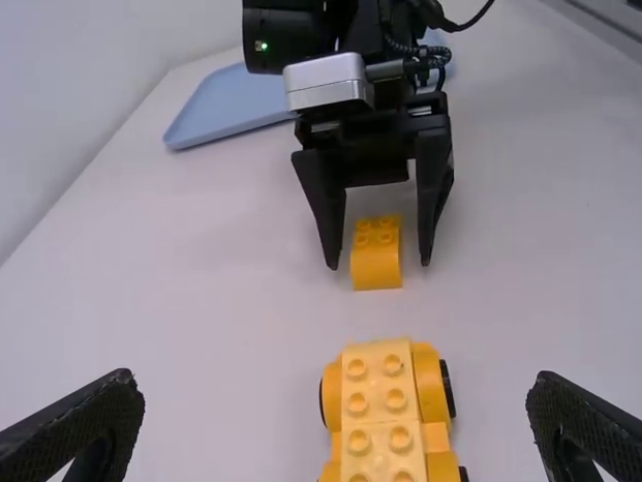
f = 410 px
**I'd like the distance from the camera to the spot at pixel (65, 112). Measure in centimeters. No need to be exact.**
roughly 60cm

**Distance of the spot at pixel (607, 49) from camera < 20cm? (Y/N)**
N

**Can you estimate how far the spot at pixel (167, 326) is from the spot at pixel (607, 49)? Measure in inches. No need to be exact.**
roughly 19in

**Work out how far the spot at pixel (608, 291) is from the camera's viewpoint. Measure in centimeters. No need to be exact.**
roughly 21cm

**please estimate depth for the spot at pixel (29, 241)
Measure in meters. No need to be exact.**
roughly 0.46m

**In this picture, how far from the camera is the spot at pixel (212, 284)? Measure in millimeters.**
roughly 311mm

